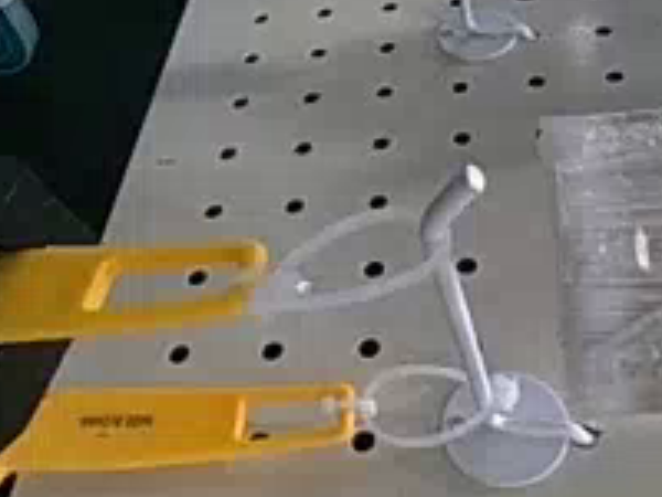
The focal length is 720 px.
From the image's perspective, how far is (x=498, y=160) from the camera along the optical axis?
248mm

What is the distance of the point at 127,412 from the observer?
7.58 inches

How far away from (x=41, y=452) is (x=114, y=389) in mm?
30

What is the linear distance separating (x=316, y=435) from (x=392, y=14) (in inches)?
7.98

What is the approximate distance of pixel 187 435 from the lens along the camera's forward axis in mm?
186

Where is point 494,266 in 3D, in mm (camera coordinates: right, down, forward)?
(51, 6, 220)

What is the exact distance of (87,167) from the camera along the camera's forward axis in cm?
35.2

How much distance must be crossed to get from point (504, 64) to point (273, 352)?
149 mm

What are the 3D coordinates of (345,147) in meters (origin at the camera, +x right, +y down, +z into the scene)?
(0.006, -0.037, 0.266)

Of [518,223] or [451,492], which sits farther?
[518,223]

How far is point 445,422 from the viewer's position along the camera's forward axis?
18.7 cm

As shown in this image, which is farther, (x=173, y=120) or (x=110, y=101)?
(x=110, y=101)

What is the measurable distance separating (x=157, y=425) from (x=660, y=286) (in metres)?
0.134

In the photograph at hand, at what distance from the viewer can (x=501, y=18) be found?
0.975ft

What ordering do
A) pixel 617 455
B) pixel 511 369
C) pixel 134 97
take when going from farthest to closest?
1. pixel 134 97
2. pixel 511 369
3. pixel 617 455

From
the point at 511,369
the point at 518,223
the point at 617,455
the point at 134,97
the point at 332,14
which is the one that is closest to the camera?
the point at 617,455

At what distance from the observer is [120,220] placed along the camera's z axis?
263mm

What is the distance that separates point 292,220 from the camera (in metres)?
0.248

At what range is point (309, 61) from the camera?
0.998ft

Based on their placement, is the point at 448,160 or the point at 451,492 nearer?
the point at 451,492

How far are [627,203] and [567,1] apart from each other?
223mm

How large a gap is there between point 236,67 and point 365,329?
148mm

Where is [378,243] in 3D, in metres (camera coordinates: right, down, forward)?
(0.016, -0.001, 0.234)
